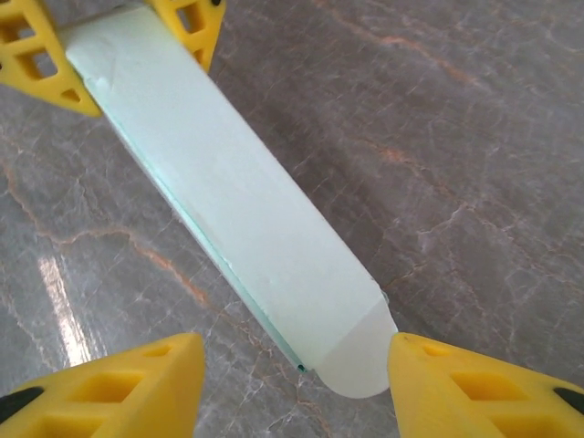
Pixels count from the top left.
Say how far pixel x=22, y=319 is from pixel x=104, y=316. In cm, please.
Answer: 4.9 cm
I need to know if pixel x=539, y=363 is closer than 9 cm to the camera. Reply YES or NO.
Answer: NO
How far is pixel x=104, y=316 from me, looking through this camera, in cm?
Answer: 21.9 cm
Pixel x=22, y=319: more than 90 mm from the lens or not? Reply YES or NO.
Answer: YES
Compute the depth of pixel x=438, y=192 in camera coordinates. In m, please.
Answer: 0.258 m
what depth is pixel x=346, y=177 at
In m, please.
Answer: 0.259 m
